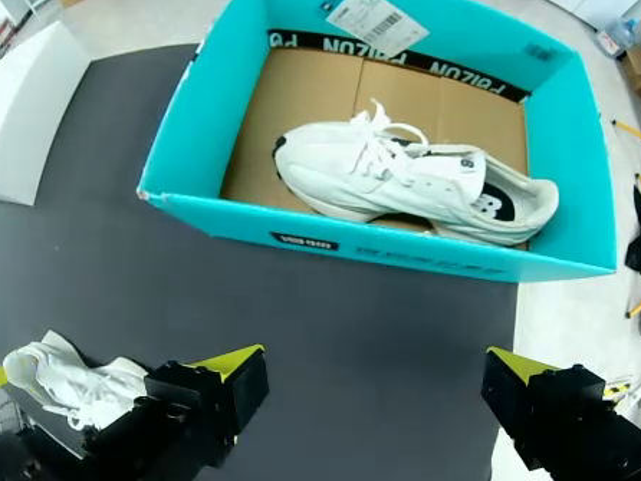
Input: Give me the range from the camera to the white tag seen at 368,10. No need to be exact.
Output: 11 in
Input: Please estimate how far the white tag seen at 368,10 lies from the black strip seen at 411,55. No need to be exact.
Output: 4 in
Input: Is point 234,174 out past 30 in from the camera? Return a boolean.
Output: false
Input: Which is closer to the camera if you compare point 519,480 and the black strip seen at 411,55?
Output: the black strip seen at 411,55
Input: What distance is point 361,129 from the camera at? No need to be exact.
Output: 11 in
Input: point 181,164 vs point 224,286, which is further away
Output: point 224,286
